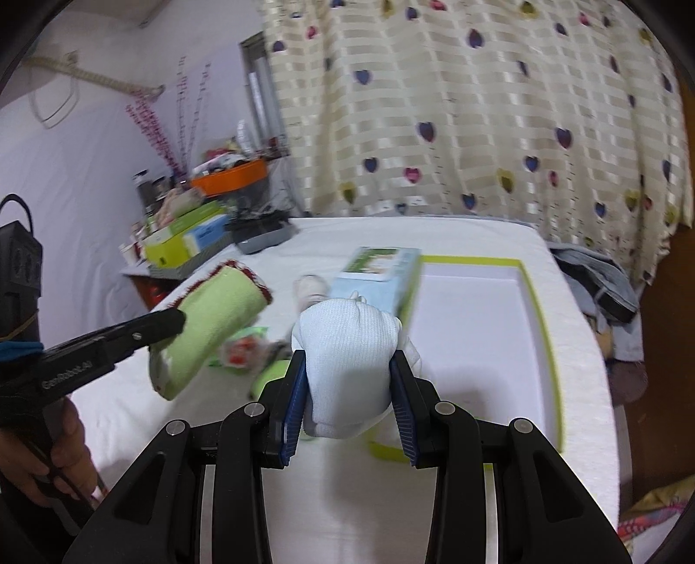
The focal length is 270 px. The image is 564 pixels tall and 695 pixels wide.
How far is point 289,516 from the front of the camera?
0.15 m

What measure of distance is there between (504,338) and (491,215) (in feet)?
1.79

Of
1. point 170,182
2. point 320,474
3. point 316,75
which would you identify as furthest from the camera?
point 170,182

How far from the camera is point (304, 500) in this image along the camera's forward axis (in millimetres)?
162

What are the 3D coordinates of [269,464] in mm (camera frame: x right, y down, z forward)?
(-22, 51, 64)

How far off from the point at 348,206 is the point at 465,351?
0.63 m

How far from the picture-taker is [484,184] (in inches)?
25.05

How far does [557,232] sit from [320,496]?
35.64 inches

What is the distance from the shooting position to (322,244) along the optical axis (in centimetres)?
56.4

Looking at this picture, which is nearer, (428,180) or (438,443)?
(438,443)

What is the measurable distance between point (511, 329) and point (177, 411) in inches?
15.99

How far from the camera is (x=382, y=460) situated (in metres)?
0.18

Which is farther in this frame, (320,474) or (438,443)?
(320,474)

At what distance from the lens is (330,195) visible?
774 mm

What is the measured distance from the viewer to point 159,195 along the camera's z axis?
1.01m

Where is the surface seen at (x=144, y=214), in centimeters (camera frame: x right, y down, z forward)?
(-93.5, -35.7, 94.7)

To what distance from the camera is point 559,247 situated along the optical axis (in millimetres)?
544
